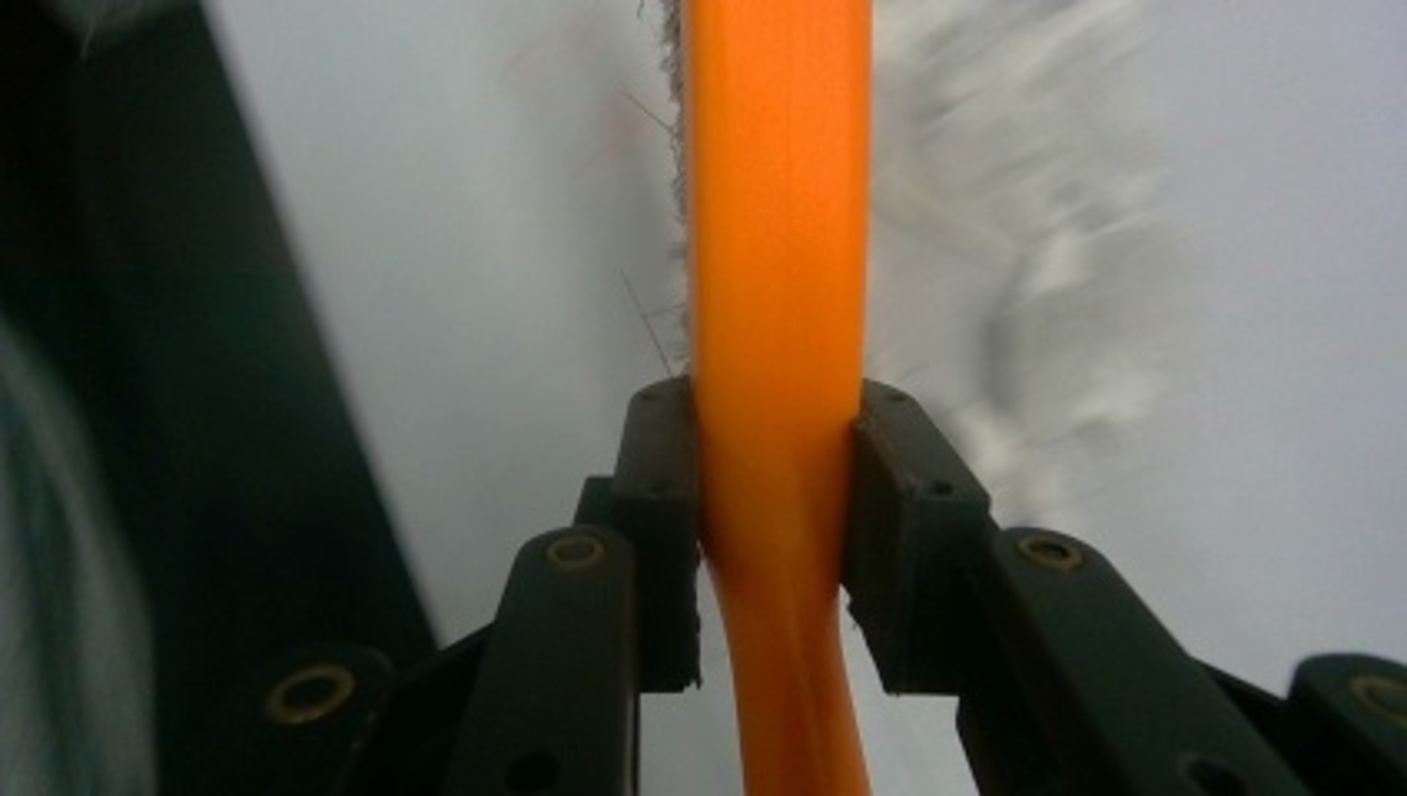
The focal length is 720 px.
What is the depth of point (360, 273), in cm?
21.9
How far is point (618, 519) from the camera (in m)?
0.077
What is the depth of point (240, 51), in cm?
23.1
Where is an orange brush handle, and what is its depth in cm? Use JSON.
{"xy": [774, 51], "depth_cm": 8.1}
